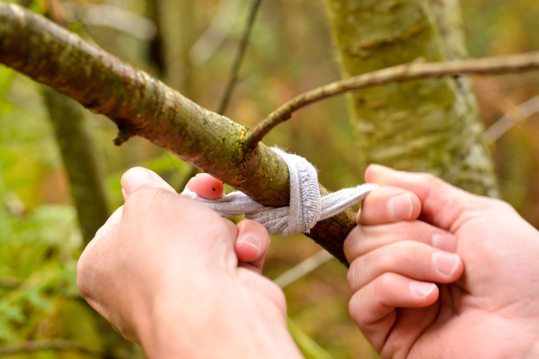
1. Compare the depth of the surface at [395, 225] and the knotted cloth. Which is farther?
The surface at [395, 225]
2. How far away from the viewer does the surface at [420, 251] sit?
Approximately 330 millimeters
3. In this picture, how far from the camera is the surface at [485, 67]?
Approximately 192 millimeters
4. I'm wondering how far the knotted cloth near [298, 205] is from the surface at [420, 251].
Approximately 97 millimeters
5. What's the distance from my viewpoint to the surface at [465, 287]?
Approximately 346 millimeters
